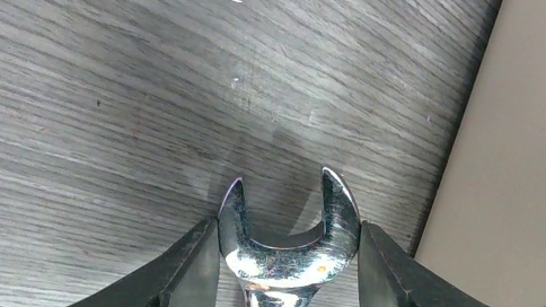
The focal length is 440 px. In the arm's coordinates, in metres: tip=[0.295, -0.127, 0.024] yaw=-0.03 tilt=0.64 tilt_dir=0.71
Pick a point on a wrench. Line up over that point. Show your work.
Wrench: pixel (281, 275)
Where the gripper would land: (283, 231)
Offset right in the image ≈ -0.007 m
Offset up in the image ≈ -0.008 m
Image right, in the arm's axes = (cos(yaw), sin(yaw)) = (cos(-0.03), sin(-0.03)) = (1.000, -0.030)
Image up, in the arm's axes = (-sin(yaw), cos(yaw)) = (0.030, 1.000)
Move = offset right * image right + offset up * image up = -0.007 * (1.000, -0.030) + (-0.008) * (0.030, 1.000) = (-0.007, -0.008) m
New position = tip + move = (0.295, -0.127) + (-0.007, -0.008) = (0.288, -0.135) m
Length of the move = sqrt((-0.007)^2 + (-0.008)^2) = 0.011 m
Lined up to begin with (within 0.02 m)? 0.011 < 0.02, so yes
